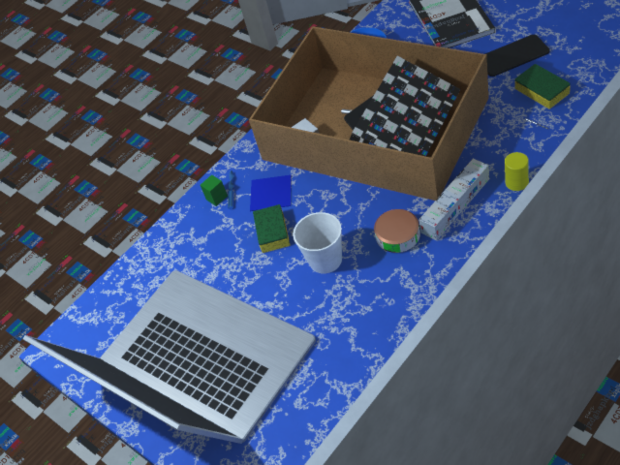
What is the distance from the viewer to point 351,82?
201.2 centimetres

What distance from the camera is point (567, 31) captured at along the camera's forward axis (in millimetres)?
1985

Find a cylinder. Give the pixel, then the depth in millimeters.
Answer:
[516, 171], 1689 millimeters

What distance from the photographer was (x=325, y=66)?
80.77 inches

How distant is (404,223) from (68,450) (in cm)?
133.3

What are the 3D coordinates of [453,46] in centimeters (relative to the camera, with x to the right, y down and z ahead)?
(32.5, -42.2, 202.6)

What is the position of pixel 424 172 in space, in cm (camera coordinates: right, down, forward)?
(21.8, -11.3, 170.3)

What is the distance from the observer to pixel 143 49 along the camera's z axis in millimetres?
3580

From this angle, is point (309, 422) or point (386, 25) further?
point (386, 25)

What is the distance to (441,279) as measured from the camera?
1638 millimetres

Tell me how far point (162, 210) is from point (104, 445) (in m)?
0.846

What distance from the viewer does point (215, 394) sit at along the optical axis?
156.4 cm

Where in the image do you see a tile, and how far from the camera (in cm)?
(270,192), 185.1 cm

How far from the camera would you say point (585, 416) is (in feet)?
7.464

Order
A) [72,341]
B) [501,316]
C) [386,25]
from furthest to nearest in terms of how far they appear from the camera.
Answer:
[386,25] → [72,341] → [501,316]

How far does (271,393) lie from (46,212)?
71.36 inches

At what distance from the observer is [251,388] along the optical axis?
1556 mm

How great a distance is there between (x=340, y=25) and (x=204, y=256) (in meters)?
1.886

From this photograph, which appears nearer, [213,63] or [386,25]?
[386,25]
